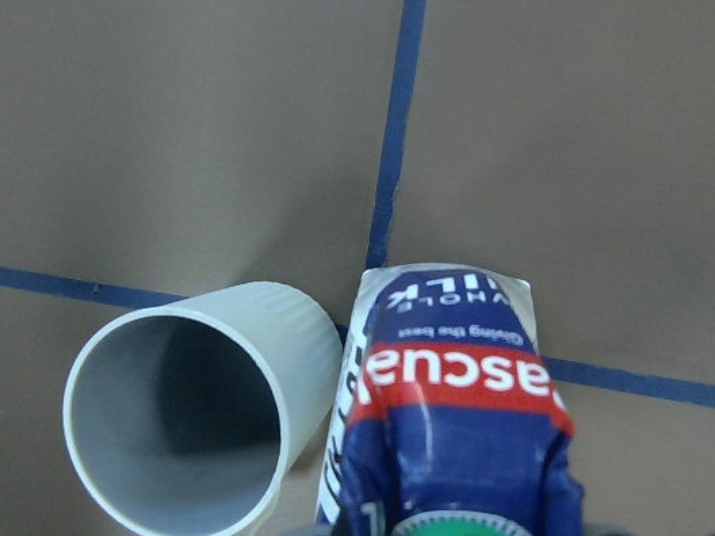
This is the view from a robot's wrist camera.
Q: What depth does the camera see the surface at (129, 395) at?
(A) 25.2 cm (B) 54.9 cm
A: A
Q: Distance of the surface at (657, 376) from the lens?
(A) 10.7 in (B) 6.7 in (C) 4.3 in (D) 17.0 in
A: A
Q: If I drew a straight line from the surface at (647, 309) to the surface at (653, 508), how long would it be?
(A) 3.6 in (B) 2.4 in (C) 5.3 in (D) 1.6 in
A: A
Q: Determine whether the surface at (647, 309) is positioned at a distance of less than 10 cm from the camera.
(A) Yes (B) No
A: B
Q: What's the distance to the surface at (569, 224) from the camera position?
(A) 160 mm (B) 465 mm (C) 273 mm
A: C
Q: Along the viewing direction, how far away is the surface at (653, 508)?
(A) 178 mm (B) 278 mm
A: B
